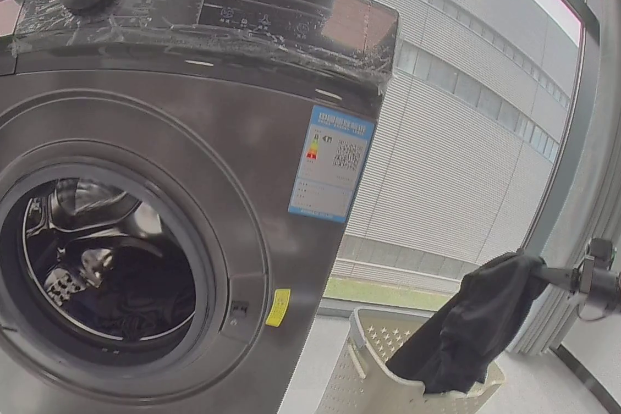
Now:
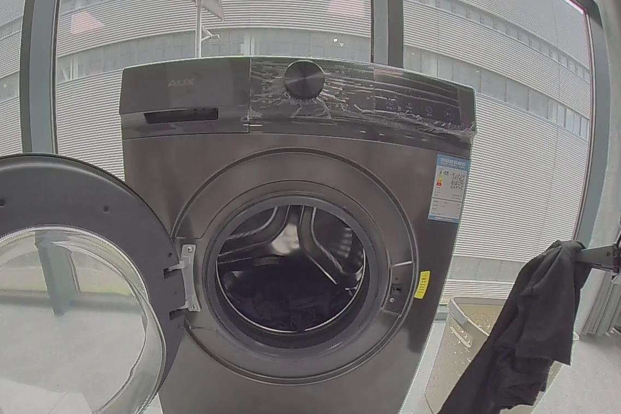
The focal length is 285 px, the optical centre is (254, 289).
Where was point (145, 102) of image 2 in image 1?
out of view
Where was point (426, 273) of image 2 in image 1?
[283, 292]
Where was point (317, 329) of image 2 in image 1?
[152, 340]
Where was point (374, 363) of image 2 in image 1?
[219, 394]
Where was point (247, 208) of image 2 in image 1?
[21, 180]
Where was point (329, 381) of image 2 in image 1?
[163, 407]
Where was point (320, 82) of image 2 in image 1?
out of view
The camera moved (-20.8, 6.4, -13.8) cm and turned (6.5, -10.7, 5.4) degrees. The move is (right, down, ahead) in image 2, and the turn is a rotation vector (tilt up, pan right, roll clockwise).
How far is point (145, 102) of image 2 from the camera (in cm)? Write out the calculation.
Same point in image 1: out of view, so can't triangulate
Depth by eye ≈ 37.7 cm
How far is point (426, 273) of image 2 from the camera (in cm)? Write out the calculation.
Same point in image 1: (283, 292)
Lens distortion: too large to triangulate
Depth by eye ≈ 46.9 cm
